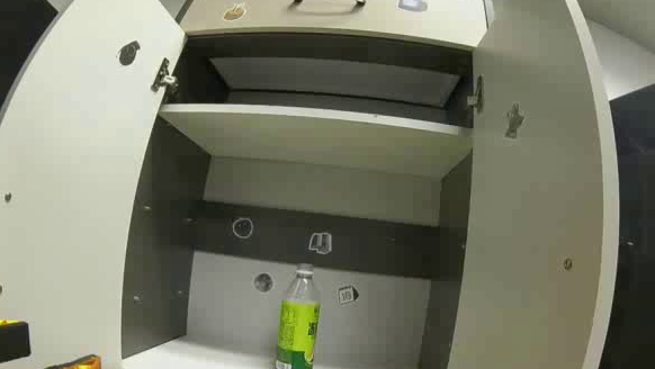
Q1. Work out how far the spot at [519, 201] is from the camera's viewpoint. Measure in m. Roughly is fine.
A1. That's 0.30m.

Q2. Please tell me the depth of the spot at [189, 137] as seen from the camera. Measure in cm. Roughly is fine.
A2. Roughly 63cm from the viewpoint.

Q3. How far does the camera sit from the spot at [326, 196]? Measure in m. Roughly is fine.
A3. Somewhere near 0.70m.

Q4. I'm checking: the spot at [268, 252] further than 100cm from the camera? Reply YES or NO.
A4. NO.

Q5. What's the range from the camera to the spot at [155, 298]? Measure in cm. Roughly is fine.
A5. Estimated at 53cm.

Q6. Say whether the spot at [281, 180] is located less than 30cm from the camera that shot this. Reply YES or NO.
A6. NO.

